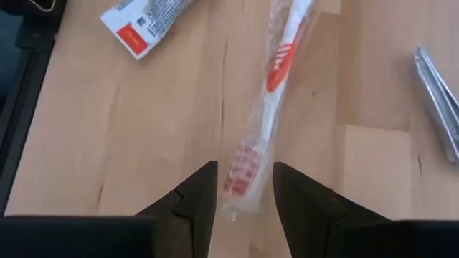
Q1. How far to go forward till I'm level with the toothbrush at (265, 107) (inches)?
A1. Looks like 1.6 inches.

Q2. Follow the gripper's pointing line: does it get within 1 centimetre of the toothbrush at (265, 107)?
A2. no

